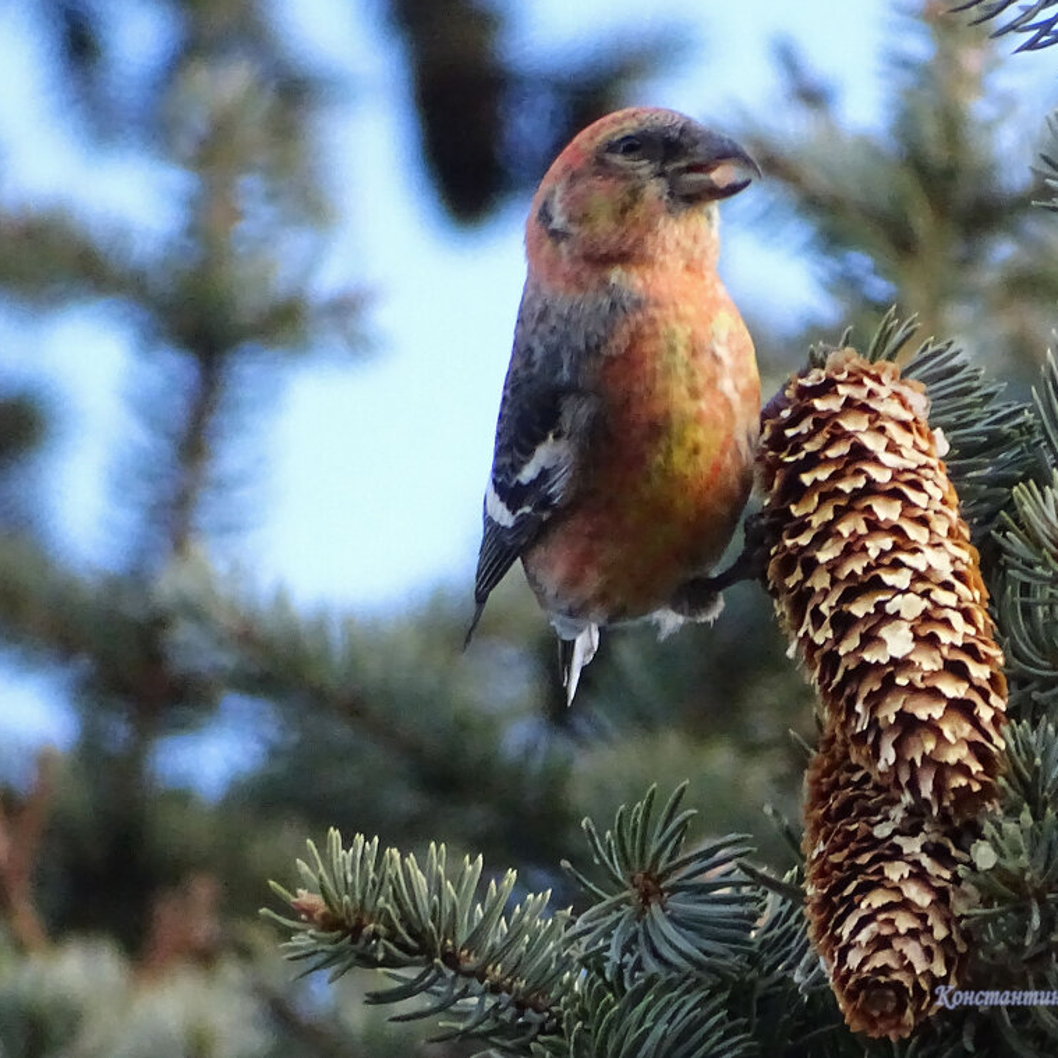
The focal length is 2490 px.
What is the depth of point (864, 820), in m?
0.435
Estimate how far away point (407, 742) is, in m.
0.622
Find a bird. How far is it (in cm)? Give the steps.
Position in the image: (625, 386)
Edges: (572, 699), (653, 109)
Size in the image = √((653 - 572)² + (699 - 109)²) = 596 px
True size ≈ 15.1 cm
Depth = focal length · true size / size in the image = 2490 · 15.1 / 596 = 63.1 cm
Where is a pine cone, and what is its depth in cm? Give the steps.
Position in the image: (884, 583)
Edges: (817, 368), (956, 820)
Size in the image = √((956 - 817)² + (820 - 368)²) = 473 px
True size ≈ 8.5 cm
Depth = focal length · true size / size in the image = 2490 · 8.5 / 473 = 44.7 cm
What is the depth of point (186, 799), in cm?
71.9
